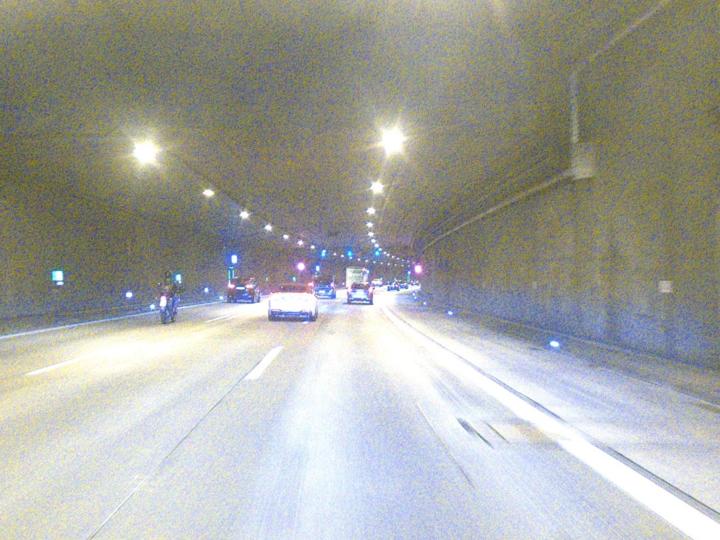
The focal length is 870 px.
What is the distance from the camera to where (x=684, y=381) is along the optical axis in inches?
506

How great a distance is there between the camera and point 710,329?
46.2ft

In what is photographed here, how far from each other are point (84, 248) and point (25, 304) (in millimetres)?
6646

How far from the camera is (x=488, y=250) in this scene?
35.5 m

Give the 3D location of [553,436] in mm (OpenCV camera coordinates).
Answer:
(1926, 1582, 8652)

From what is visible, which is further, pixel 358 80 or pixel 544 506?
pixel 358 80

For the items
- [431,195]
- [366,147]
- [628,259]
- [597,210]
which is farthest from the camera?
[431,195]

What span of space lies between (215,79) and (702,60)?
11643mm

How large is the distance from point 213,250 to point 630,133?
48821 millimetres

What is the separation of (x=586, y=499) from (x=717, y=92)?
9549mm

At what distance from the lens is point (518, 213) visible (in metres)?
29.4

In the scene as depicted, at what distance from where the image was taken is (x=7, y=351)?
1775 cm

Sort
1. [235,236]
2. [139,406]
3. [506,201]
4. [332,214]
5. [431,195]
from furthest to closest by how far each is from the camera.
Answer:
1. [235,236]
2. [332,214]
3. [431,195]
4. [506,201]
5. [139,406]

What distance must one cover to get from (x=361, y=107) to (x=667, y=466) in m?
15.3

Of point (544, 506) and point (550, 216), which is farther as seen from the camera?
point (550, 216)

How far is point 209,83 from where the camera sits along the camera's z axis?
21.4m

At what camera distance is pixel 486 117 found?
21.5 m

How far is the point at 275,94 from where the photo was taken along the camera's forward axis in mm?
21389

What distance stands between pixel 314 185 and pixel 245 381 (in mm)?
21495

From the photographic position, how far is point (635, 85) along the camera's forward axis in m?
17.5

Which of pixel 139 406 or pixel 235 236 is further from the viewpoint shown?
pixel 235 236

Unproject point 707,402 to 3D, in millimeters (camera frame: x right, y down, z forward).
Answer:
(4557, 1655, 11407)

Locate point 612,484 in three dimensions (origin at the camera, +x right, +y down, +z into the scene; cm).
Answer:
(193, 156, 663)
